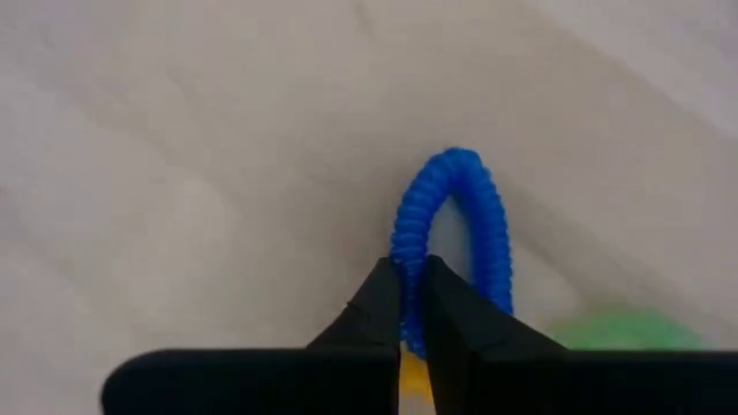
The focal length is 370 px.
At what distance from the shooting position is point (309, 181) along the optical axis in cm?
10.9

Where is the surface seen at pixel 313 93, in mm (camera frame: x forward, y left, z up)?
(107, 16, 33)

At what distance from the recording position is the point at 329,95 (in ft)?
0.351

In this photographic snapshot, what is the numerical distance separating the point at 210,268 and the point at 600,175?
4.70 inches

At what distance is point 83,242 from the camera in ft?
0.356

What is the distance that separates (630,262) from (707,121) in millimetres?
47

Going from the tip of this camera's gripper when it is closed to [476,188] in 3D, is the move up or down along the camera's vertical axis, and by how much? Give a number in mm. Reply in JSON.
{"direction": "up", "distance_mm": 24}

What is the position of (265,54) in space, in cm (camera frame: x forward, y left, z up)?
(10.6, 3.0, 4.4)

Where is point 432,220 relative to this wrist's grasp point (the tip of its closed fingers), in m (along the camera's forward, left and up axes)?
(0.001, -0.008, 0.015)

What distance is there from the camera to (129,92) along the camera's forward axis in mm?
106

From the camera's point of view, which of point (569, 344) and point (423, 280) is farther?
point (569, 344)

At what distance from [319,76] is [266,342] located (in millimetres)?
81

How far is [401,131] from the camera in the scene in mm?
108

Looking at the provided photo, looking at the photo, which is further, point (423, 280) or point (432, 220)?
point (432, 220)

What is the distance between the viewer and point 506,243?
0.349 ft

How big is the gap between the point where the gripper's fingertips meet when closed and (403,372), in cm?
3.1

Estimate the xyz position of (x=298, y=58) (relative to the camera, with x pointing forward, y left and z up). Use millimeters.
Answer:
(106, 21, 43)

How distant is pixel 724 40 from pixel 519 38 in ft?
0.199

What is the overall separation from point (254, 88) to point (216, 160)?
0.024 m

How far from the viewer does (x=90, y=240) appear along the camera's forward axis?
0.108 metres

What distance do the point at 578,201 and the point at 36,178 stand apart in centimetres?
16.0

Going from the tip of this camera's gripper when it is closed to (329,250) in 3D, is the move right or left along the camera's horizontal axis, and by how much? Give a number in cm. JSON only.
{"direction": "left", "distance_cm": 2.3}

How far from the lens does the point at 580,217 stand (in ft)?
0.364

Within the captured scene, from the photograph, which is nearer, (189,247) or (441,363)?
(441,363)

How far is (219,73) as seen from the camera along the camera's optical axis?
106 mm
